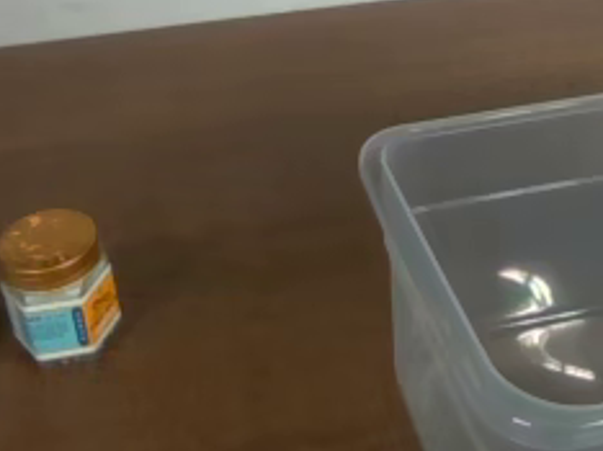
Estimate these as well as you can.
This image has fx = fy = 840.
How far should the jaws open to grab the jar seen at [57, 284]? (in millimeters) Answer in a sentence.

The real-world width of the jar seen at [57, 284] is close to 41 millimeters.

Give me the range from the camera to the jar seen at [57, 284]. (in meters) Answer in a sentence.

The jar seen at [57, 284] is at a depth of 0.318 meters.

